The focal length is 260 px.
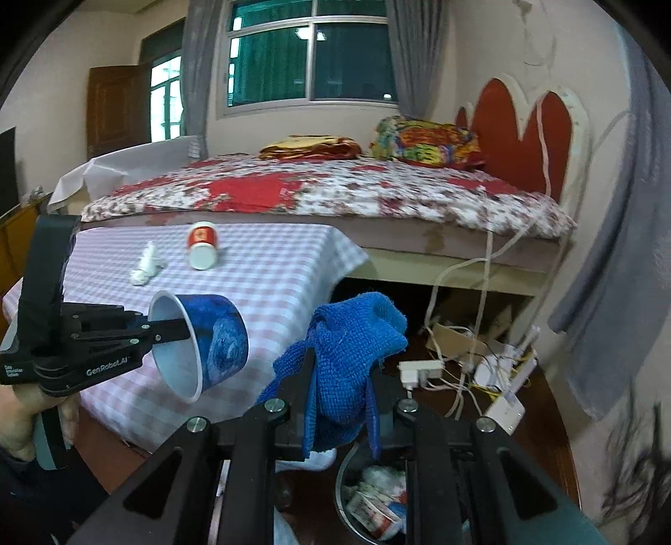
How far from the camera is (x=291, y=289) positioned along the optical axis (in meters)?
0.370

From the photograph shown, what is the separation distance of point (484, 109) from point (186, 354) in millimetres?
1610

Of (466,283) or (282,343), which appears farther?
(466,283)

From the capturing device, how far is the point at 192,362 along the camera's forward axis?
0.594ft

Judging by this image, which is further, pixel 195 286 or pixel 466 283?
pixel 466 283

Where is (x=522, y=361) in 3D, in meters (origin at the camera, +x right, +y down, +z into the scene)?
(0.667, 0.259, 0.731)

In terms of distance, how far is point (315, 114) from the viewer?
1792 mm

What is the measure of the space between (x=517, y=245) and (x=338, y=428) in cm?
72.1

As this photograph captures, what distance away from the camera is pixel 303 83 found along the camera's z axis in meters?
1.683

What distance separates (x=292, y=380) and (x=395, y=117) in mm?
1783

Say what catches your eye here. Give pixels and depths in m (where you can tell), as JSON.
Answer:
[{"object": "floral cover", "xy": [318, 189], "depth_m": 0.613}, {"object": "power strip", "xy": [419, 370], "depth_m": 0.715}, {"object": "blue cloth", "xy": [352, 339], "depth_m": 0.104}, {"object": "cup", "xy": [209, 339], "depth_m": 0.144}, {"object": "grey curtain", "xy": [620, 250]}, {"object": "trash bin", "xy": [369, 499], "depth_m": 0.367}]

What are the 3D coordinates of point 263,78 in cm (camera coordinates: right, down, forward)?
(-66.6, -189.3, 166.0)

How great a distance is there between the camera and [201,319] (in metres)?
0.146

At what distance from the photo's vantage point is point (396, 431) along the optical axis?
0.065m

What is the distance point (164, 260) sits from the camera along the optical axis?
0.465 m

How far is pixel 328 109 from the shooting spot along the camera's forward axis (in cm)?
176.3

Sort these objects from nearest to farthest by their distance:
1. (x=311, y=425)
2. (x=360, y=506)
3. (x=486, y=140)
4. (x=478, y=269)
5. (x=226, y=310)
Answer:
1. (x=311, y=425)
2. (x=226, y=310)
3. (x=360, y=506)
4. (x=478, y=269)
5. (x=486, y=140)

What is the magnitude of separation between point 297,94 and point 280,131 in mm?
390
